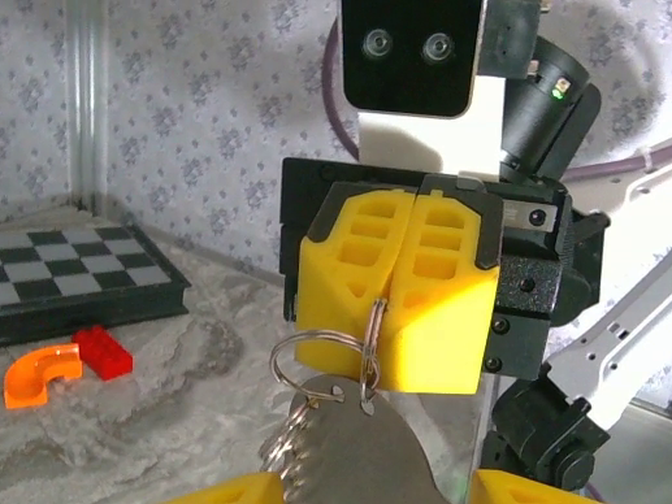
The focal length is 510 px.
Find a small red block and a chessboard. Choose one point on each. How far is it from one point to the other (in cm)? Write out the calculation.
Small red block: at (103, 353), depth ≈ 51.3 cm
Chessboard: at (18, 286), depth ≈ 53.7 cm
Gap across the image ≈ 12.5 cm
Depth gap = 53.7 - 51.3 = 2.4 cm
Straight-line distance = sqrt(gap across the image^2 + depth gap^2) = sqrt(12.5^2 + 2.4^2) = 12.7 cm
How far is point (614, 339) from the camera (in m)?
0.41
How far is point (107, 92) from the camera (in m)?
0.81
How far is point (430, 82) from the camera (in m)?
0.15
